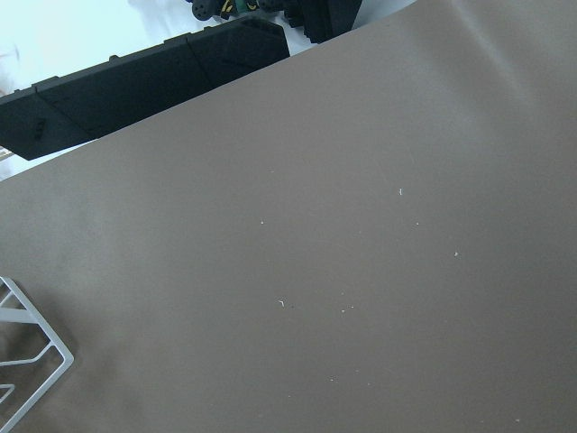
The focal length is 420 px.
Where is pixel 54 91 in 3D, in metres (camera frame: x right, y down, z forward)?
(-0.273, -0.148, 0.486)

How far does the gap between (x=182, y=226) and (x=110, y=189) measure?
0.341ft

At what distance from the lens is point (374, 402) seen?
1.247ft

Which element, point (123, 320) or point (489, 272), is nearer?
point (489, 272)

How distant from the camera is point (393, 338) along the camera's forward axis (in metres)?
0.393

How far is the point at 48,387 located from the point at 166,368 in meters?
0.128

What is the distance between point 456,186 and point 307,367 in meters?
0.232

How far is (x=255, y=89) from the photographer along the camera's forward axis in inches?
19.42

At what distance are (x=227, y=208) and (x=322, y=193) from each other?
10.4 centimetres

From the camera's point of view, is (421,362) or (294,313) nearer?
(421,362)

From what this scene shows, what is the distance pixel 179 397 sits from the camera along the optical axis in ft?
1.340

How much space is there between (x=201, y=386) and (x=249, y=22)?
38.9cm

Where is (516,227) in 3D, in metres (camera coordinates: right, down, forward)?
(0.219, 0.009, 0.403)

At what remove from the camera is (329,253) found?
42.5cm

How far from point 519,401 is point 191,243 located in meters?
0.344

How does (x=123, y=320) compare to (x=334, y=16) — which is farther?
(x=334, y=16)

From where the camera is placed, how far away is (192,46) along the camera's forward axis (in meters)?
0.474

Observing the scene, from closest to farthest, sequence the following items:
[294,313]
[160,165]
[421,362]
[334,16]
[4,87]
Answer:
[421,362]
[294,313]
[160,165]
[334,16]
[4,87]

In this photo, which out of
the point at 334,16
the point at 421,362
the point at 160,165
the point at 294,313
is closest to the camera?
the point at 421,362

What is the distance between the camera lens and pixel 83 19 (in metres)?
0.696

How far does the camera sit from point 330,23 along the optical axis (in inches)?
21.69

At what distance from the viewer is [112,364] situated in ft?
1.404

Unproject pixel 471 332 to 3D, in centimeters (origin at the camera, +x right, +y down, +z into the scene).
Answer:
(16.7, 10.4, 38.4)
